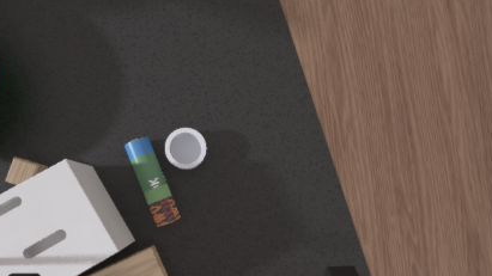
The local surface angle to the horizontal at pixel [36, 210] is 0°.
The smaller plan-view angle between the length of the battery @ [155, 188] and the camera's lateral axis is 67°.
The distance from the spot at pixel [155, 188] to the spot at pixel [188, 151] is 4 centimeters.
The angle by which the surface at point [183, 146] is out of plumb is 90°.
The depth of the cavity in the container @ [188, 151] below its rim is 1 centimeter.
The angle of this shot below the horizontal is 79°.
